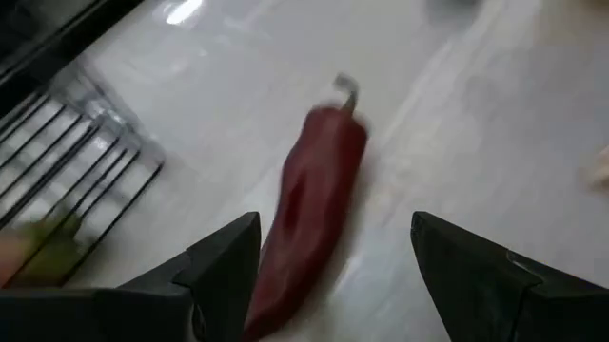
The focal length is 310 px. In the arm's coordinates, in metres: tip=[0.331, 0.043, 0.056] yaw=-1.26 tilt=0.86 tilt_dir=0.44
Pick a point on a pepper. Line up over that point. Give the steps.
Pepper: at (314, 203)
Going straight down, the gripper lands at: (344, 267)
Offset right in the image: about -0.012 m
Offset up in the image: about 0.023 m
Image right, in the arm's axes = (cos(yaw), sin(yaw)) = (cos(-1.26), sin(-1.26)) = (0.306, -0.952)
Image up, in the arm's axes = (-sin(yaw), cos(yaw)) = (0.952, 0.306)
Move = offset right * image right + offset up * image up = -0.012 * (0.306, -0.952) + 0.023 * (0.952, 0.306) = (0.018, 0.018) m
Target = tip + move = (0.331, 0.043) + (0.018, 0.018) = (0.349, 0.061) m
Distance to move = sqrt(0.018^2 + 0.018^2) = 0.025 m
Lined up to begin with (within 0.02 m)? 0.025 >= 0.02, so no
